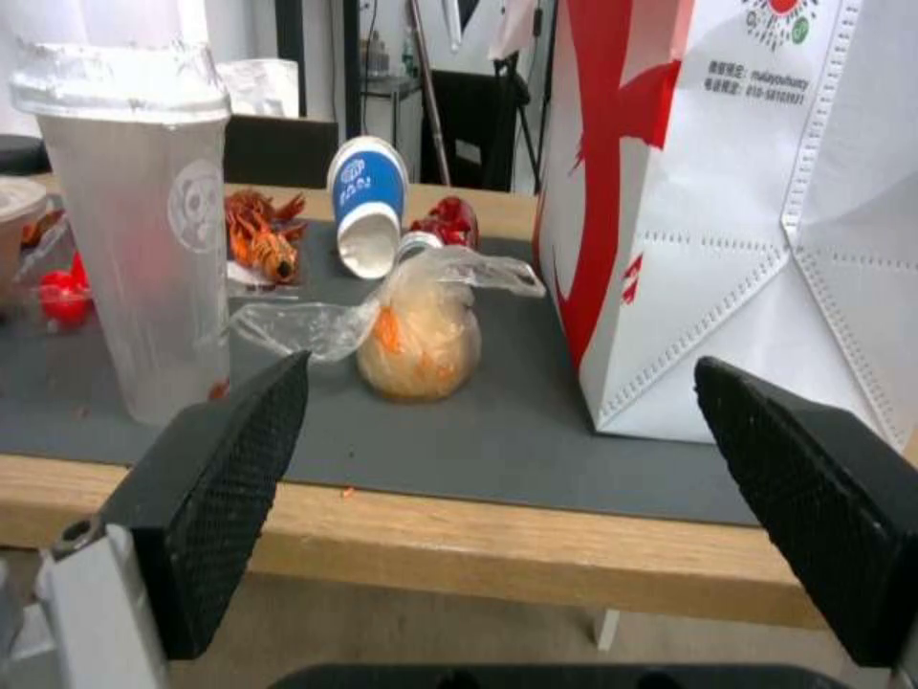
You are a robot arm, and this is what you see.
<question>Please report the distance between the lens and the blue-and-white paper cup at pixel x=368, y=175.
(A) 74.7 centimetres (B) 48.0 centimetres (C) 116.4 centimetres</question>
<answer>(B)</answer>
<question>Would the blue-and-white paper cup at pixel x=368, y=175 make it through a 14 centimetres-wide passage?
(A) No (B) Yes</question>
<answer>(B)</answer>
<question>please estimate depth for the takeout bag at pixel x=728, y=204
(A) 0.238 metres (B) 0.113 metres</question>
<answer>(A)</answer>
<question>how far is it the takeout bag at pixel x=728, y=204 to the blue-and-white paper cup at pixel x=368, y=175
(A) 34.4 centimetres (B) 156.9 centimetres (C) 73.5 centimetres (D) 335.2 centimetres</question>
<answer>(A)</answer>
